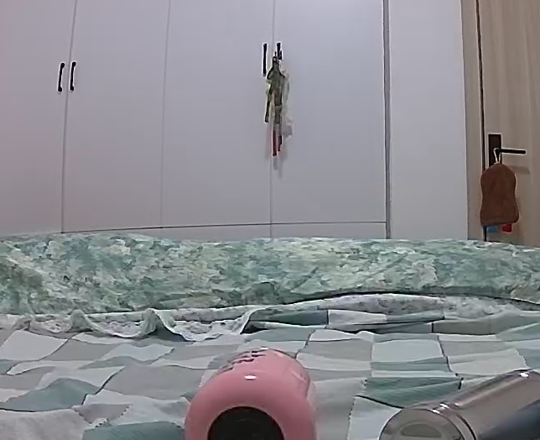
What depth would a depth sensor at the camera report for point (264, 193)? 2.37 meters
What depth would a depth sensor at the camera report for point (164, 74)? 2.45 meters
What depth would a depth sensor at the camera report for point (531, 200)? 2.25 meters
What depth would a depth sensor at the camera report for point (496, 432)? 0.33 meters
